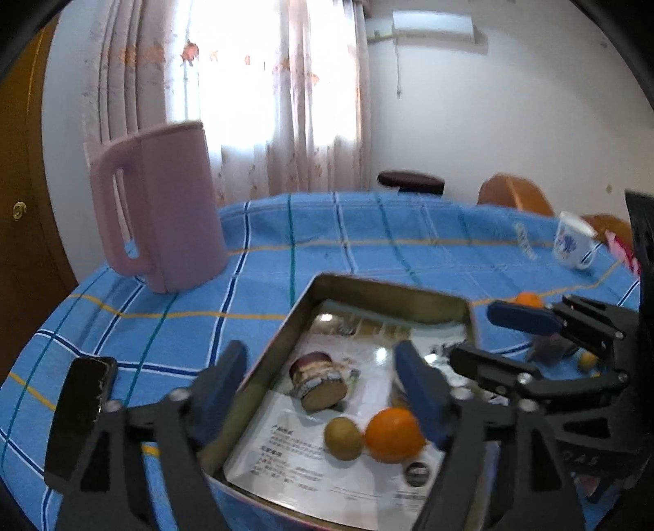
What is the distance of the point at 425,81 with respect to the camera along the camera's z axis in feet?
5.578

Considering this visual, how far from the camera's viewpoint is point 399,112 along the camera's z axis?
2006 millimetres

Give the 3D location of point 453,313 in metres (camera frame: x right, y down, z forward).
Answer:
(0.126, 0.032, 0.209)

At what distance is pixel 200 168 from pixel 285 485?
33.1cm

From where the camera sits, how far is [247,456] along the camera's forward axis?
129mm

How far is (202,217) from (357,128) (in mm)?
2145

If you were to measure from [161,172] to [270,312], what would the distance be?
206 millimetres

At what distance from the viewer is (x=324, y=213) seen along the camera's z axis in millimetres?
400

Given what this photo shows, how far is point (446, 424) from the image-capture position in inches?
2.44

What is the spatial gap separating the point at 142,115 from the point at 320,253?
834 millimetres

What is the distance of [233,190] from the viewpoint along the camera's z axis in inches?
43.18

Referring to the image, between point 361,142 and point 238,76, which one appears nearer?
point 238,76

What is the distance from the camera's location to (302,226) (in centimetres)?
39.3

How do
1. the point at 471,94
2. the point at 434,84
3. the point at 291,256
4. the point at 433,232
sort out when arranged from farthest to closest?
the point at 434,84 → the point at 471,94 → the point at 433,232 → the point at 291,256

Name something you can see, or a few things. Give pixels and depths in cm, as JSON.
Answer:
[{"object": "metal tray", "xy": [393, 292], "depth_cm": 22.3}, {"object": "counter", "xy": [368, 229], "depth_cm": 39.4}, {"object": "small jar", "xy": [317, 382], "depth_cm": 15.3}, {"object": "kiwi", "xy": [343, 438], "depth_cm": 12.4}]

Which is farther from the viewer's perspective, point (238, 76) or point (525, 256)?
point (238, 76)

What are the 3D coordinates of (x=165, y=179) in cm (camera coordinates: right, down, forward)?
(-17.7, -11.5, 23.1)

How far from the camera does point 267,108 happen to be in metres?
1.078
